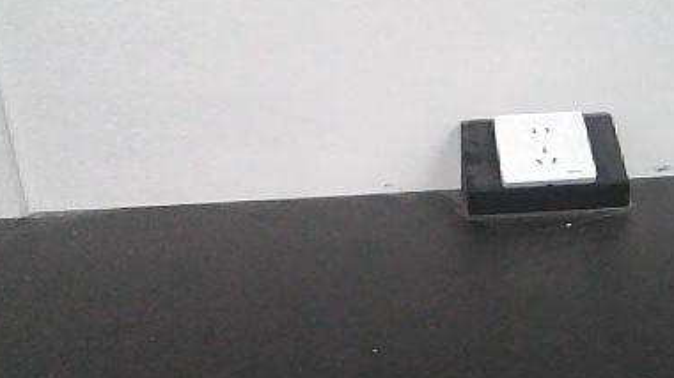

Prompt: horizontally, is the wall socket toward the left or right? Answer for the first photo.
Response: right

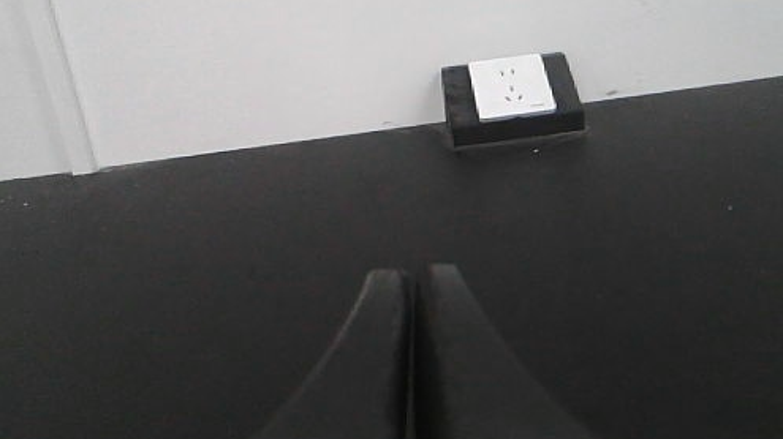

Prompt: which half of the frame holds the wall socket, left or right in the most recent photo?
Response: right

